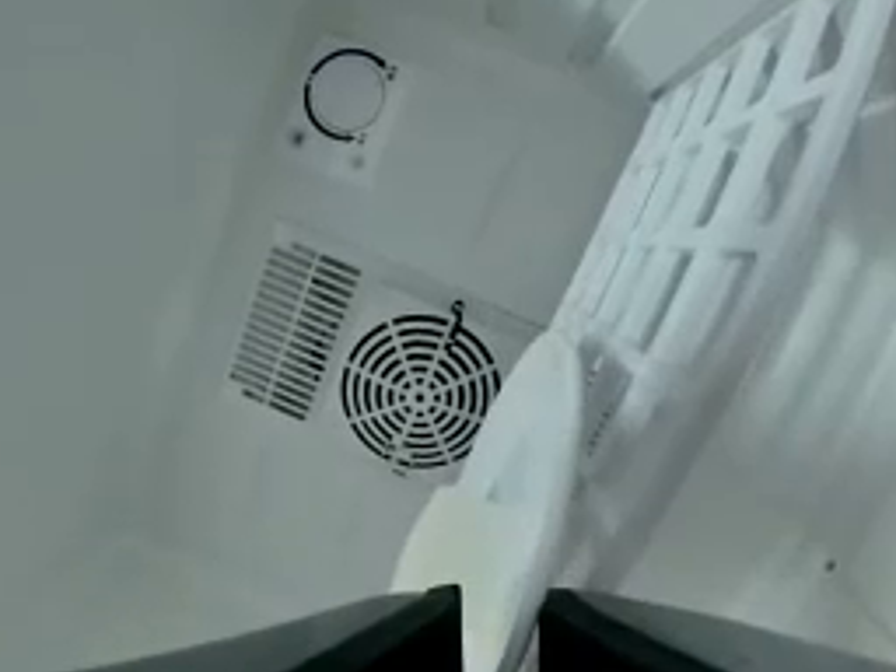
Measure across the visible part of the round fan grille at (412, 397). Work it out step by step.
Actual span ≈ 8.2 cm
Edge pixels: (357, 437), (485, 345)
Span in pixels = √((485 − 357)² + (437 − 345)²) = 158 px
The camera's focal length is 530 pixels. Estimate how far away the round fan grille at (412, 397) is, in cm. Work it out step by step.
Depth = focal length × actual span ÷ span in pixels = 530 × 8.2 ÷ 158 = 27.5 cm
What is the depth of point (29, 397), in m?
0.169
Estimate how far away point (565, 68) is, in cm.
24.2
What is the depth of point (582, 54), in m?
0.226
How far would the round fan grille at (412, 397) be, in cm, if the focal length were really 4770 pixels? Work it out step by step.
Depth = focal length × actual span ÷ span in pixels = 4770 × 8.2 ÷ 158 = 247.6 cm
